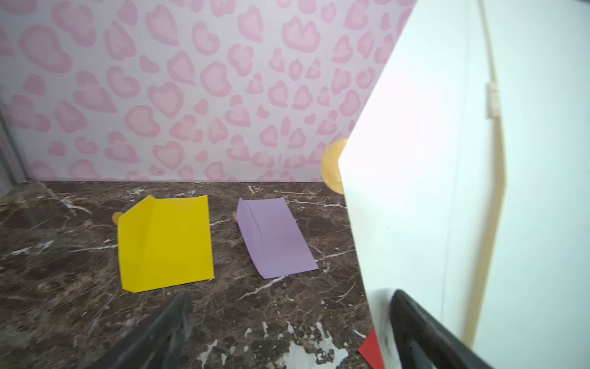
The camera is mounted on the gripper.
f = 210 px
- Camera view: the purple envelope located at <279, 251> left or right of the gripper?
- Left
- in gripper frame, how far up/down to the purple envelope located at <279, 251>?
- Down: 216 mm
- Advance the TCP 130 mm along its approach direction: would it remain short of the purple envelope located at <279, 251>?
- Yes
